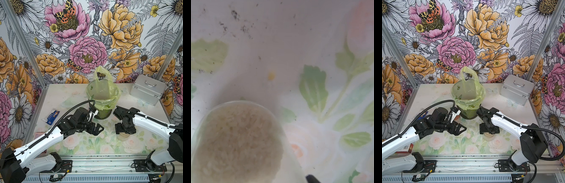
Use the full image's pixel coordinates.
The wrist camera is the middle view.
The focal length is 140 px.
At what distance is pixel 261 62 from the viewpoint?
139 mm

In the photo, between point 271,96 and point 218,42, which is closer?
point 218,42

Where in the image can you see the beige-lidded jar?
[236,154]

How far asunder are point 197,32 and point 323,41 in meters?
0.115

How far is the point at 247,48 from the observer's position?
130 millimetres

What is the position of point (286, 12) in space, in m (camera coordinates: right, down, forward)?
(0.001, -0.063, 0.131)

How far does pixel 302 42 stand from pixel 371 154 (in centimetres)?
17.8

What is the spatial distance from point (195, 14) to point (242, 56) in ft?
0.168

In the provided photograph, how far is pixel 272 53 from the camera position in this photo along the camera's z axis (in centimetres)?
13.9

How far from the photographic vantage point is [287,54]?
14.5 cm

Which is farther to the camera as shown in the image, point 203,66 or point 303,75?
point 303,75

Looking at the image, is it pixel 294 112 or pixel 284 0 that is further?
pixel 294 112

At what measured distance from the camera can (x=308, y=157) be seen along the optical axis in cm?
20.3

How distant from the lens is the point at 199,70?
0.399ft

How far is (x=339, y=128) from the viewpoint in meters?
0.198

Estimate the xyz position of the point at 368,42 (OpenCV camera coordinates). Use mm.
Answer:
(75, -42, 166)

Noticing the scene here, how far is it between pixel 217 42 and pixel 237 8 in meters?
0.030

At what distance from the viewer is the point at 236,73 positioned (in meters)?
0.134
